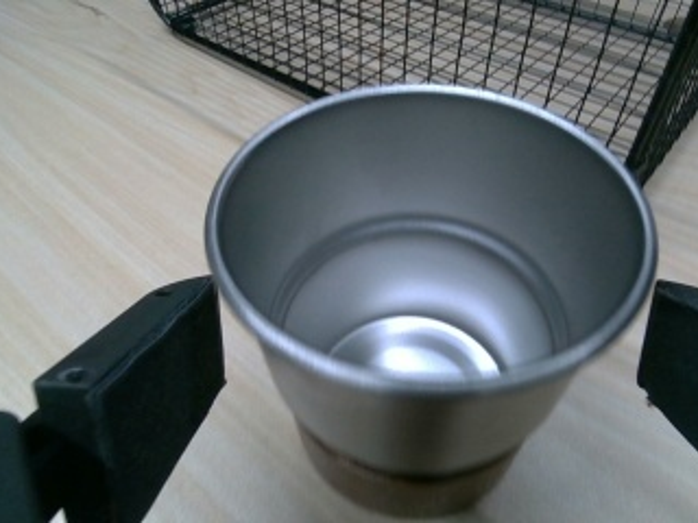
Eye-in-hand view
Report the depth value at pixel (x=81, y=81). Reply in plain English.
=> Roughly 11.6 inches from the viewpoint.
Find the difference in distance from the camera, pixel (x=265, y=456) versus pixel (x=358, y=125). Reply in plain English.
=> Roughly 1.0 inches farther from the camera.
how far is it pixel (x=400, y=27) to the shiny tapered steel cup at (x=428, y=317)
Reply in plain English.
=> roughly 9.9 inches
Relative to the camera, is the shiny tapered steel cup at (x=428, y=317) farther off than pixel (x=552, y=456)? Return a boolean.
=> true
